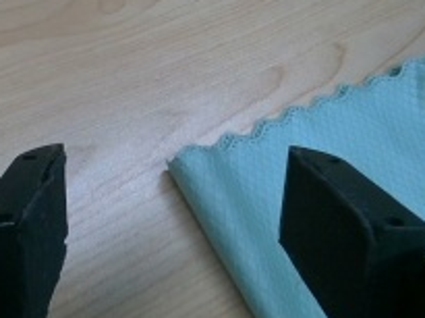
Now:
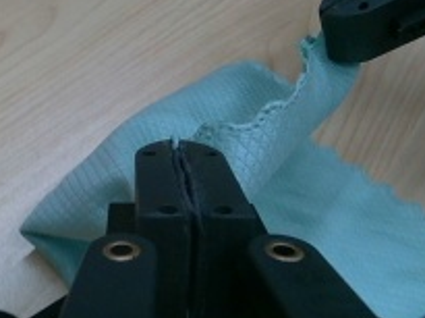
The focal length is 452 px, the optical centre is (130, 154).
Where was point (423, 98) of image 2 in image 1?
out of view
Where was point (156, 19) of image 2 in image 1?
out of view
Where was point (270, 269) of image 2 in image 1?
on the gripper
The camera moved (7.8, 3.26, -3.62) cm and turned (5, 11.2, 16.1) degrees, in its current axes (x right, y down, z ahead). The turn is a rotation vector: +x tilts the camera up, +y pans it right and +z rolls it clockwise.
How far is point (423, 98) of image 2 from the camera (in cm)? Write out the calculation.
Same point in image 1: out of view, so can't triangulate
Depth by eye ≈ 24.3 cm
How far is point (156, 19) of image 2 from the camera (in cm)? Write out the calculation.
Same point in image 1: out of view, so can't triangulate
Depth by eye ≈ 24.8 cm
